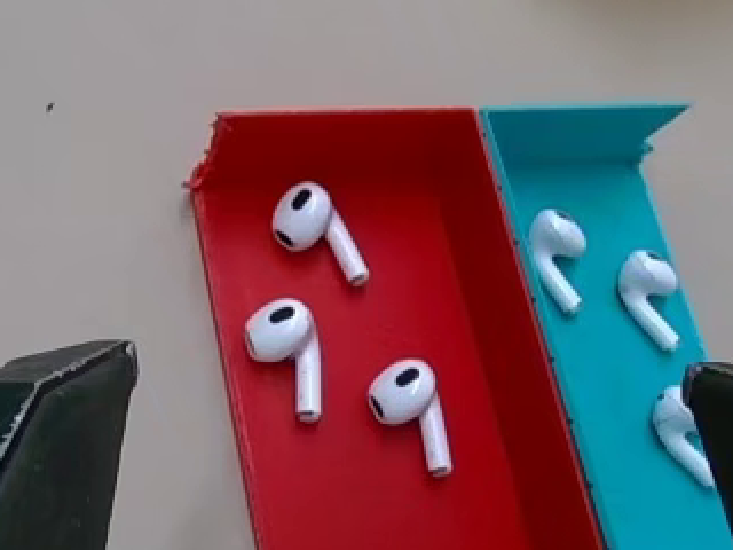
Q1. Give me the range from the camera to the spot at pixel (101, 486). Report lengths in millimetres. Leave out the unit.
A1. 89

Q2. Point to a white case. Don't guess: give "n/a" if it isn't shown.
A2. n/a

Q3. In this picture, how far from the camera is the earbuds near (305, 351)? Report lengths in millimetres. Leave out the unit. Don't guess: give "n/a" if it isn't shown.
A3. 229

